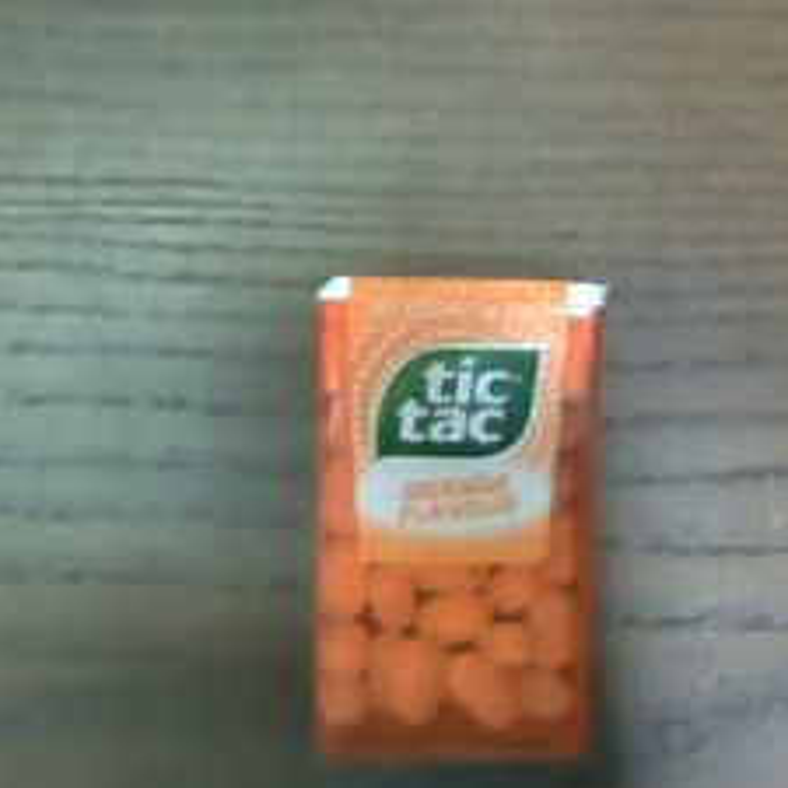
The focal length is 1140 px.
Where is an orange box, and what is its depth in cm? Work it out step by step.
Position in the image: (457, 579)
Opposite edges: (456, 759), (462, 283)
Span in the image = sqrt((462 - 456)^2 + (759 - 283)^2) = 476 px
Actual span: about 6.6 cm
Depth = focal length * actual span / span in the image = 1140 * 6.6 / 476 = 15.8 cm
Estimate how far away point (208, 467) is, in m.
0.16
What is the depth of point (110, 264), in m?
0.16
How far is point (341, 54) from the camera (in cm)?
16.5
